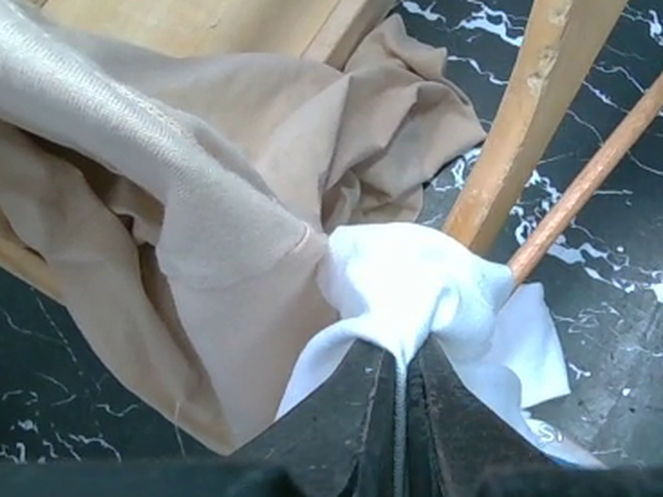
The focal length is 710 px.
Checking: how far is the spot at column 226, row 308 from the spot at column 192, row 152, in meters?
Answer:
0.045
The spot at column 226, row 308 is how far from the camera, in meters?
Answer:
0.174
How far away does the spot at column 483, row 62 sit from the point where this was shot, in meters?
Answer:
0.520
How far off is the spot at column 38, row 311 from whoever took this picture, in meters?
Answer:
0.501
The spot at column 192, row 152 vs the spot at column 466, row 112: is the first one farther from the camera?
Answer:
No
